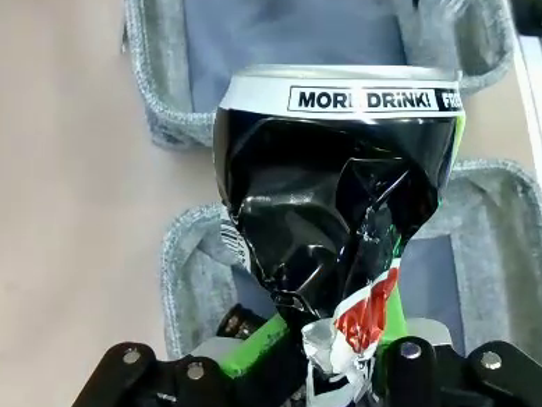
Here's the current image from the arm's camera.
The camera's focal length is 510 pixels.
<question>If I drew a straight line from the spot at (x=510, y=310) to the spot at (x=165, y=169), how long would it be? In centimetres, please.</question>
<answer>26.4 centimetres</answer>
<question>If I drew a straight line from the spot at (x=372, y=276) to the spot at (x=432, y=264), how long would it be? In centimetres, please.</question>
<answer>25.3 centimetres</answer>
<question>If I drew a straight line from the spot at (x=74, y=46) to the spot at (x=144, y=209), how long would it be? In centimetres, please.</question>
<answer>13.7 centimetres</answer>
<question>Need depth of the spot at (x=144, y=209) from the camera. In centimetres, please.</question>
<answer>34.8 centimetres</answer>
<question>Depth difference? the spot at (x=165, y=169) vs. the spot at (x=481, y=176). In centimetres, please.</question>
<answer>5.8 centimetres</answer>
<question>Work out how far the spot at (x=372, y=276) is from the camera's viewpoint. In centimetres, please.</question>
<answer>10.7 centimetres</answer>
